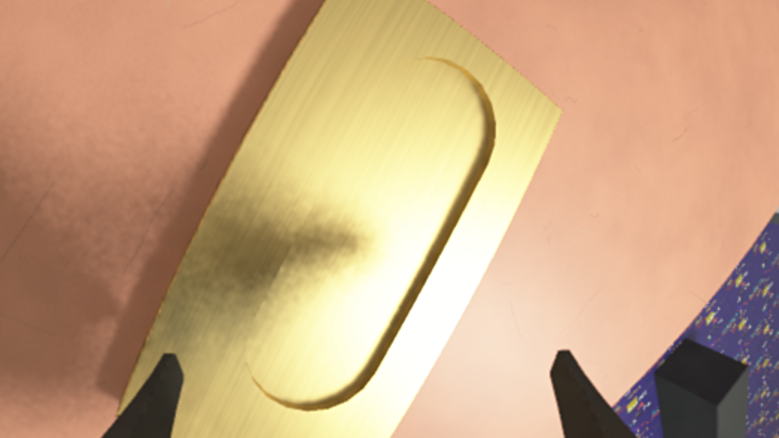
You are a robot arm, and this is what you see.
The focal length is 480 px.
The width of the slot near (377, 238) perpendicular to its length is 4 cm.
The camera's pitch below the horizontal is 67°.
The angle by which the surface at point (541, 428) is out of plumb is 90°.
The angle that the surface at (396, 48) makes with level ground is 0°.
